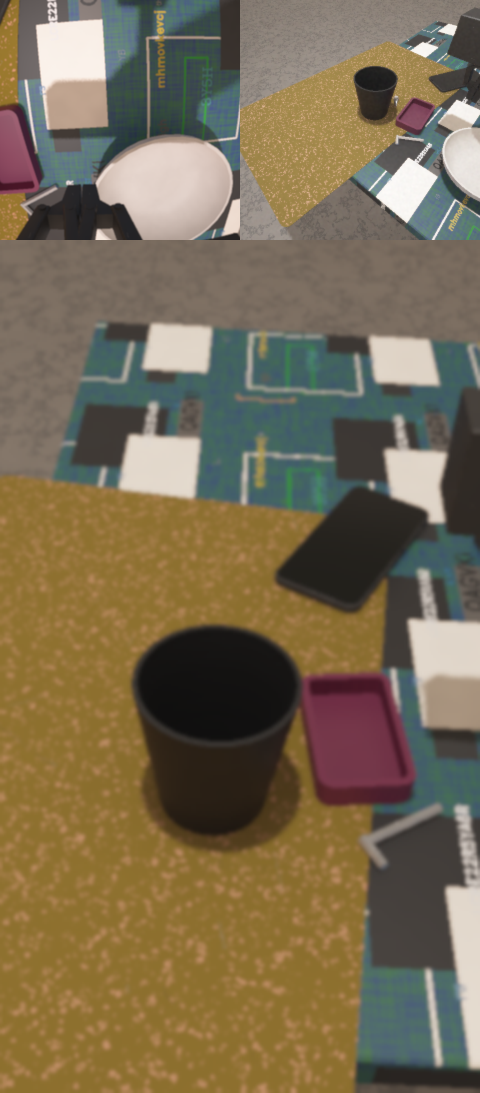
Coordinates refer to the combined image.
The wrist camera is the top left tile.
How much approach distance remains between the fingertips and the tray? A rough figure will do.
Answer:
Roughly 10 centimetres ahead of the tips.
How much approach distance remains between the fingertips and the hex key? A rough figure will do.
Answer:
Roughly 9 centimetres ahead of the tips.
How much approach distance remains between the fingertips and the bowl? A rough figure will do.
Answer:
Roughly 9 centimetres ahead of the tips.
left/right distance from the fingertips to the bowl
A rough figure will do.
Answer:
Probably 9 centimetres right.
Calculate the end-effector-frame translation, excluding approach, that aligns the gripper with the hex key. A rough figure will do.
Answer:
The move is 6 centimetres left and 8 centimetres down.
